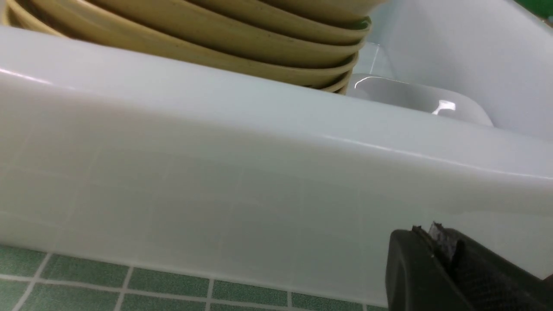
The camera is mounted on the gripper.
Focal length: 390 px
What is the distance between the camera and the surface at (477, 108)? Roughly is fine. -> approximately 32 cm
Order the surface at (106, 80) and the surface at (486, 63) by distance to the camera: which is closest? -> the surface at (106, 80)
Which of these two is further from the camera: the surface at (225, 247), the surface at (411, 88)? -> the surface at (411, 88)
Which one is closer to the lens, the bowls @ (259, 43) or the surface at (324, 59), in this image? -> the bowls @ (259, 43)
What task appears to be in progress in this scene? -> The task appears to involve handling or stacking dishes, although the exact action is not clear.
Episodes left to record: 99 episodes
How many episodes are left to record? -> There are 99 episodes left to record.
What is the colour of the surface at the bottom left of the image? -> The surface is green with pale grid lines.
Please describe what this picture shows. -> The picture shows a close view of a white, smooth-sided object on a green surface with pale grid lines, with a stack of yellowish-tan, curved-rim dishes behind it and part of a dark gripper at the lower right.
